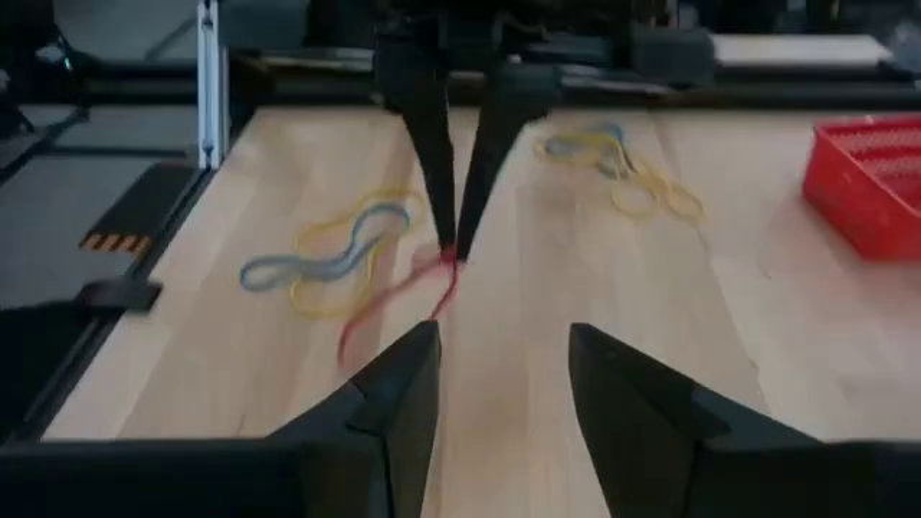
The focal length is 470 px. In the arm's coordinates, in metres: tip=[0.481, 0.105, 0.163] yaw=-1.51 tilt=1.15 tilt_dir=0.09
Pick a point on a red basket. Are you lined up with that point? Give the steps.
Red basket: at (861, 184)
Where the gripper would land, going straight down: below the picture
Offset right in the picture ≈ 0.269 m
Offset up in the picture ≈ 0.210 m
Picture right, in the arm's axes = (cos(yaw), sin(yaw)) = (cos(-1.51), sin(-1.51)) = (0.061, -0.998)
Picture up, in the arm's axes = (-sin(yaw), cos(yaw)) = (0.998, 0.061)
Move = offset right * picture right + offset up * picture up = 0.269 * (0.061, -0.998) + 0.210 * (0.998, 0.061) = (0.226, -0.256) m
Target = tip + move = (0.481, 0.105) + (0.226, -0.256) = (0.707, -0.151) m
Distance to move = sqrt(0.226^2 + (-0.256)^2) = 0.341 m
Lined up (within 0.02 m)? 0.341 >= 0.02, so no
